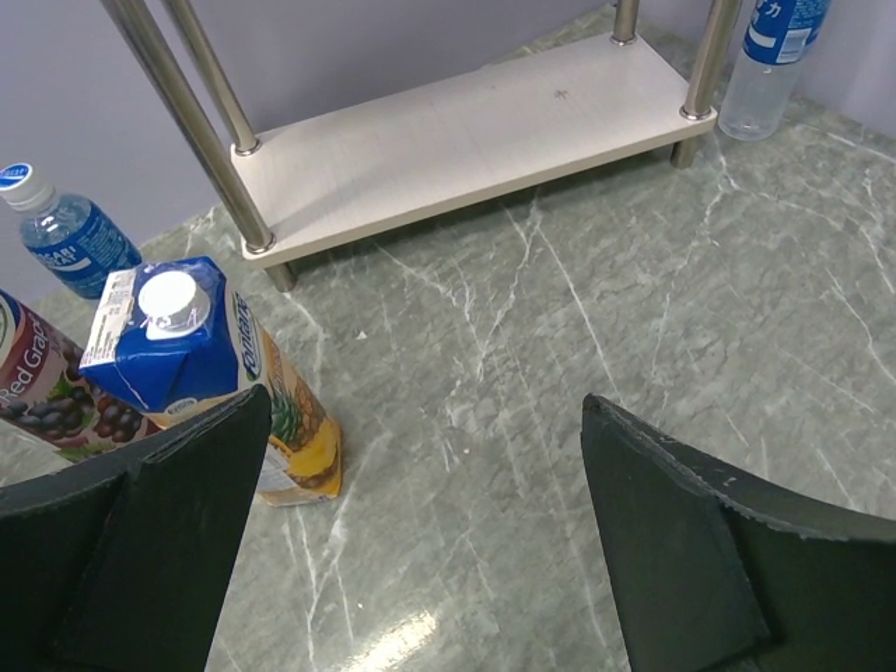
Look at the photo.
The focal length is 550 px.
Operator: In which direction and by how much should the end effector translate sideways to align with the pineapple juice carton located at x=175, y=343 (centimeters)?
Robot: left 13.0
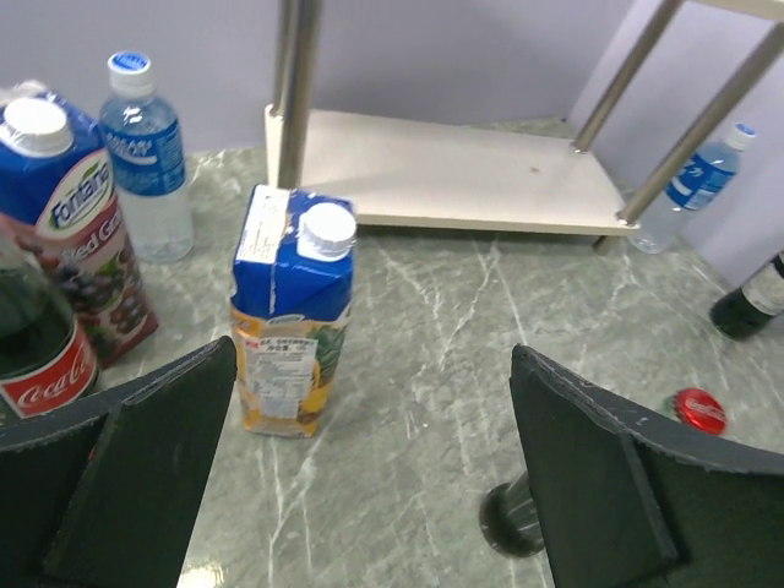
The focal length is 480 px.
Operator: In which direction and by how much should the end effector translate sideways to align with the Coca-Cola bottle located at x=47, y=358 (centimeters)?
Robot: left 17.8
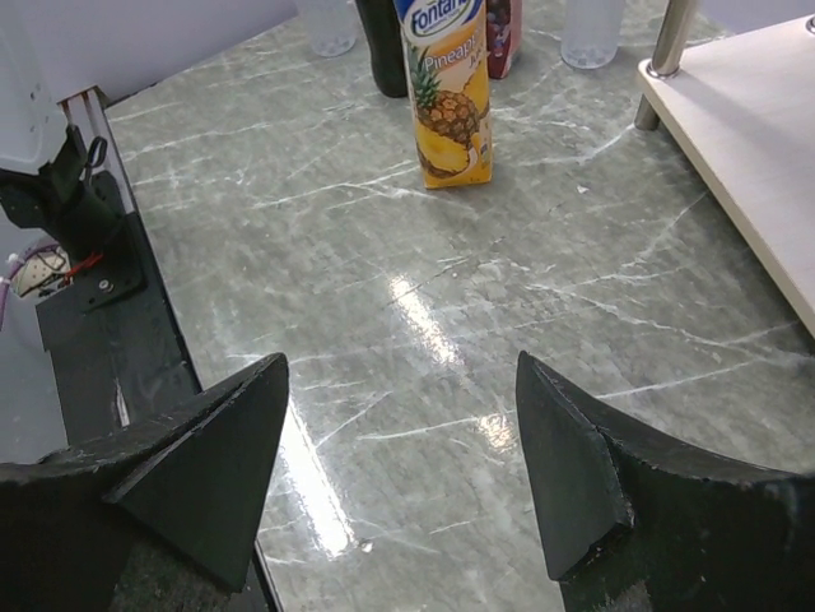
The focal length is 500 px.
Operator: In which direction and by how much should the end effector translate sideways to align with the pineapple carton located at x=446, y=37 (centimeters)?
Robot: right 2.5
